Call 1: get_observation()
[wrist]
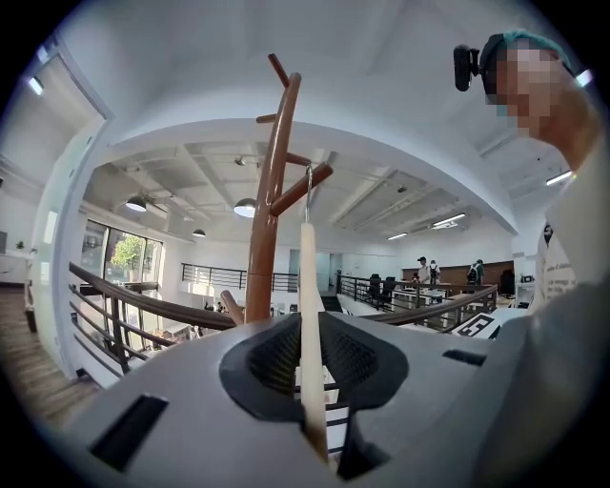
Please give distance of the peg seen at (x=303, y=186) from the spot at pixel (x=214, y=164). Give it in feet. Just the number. 12
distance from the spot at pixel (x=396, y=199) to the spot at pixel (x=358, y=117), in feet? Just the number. 13
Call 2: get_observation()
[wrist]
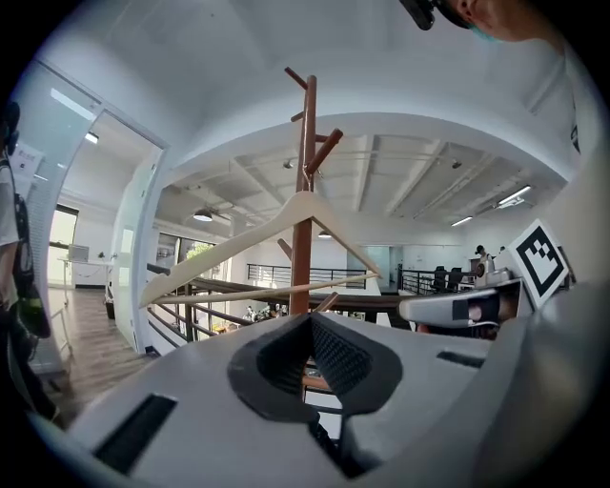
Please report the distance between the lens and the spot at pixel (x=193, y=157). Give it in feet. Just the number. 4
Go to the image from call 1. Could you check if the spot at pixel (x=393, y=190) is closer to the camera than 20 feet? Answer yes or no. Yes.
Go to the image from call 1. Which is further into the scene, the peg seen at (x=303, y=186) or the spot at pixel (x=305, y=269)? peg seen at (x=303, y=186)
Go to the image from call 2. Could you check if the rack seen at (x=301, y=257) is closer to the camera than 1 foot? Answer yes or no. Yes.
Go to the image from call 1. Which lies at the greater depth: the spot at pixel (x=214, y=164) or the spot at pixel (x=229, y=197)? spot at pixel (x=229, y=197)
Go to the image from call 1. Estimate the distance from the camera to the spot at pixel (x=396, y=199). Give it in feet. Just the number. 13
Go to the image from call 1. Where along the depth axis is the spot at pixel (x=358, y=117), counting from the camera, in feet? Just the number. 3
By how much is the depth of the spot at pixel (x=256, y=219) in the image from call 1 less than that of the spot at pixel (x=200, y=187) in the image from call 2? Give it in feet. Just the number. 11
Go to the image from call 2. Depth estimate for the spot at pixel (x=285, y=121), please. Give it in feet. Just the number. 3
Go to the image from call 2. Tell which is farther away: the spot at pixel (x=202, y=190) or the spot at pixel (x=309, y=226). spot at pixel (x=202, y=190)
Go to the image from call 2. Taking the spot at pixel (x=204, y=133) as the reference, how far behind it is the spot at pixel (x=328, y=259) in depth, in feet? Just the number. 16
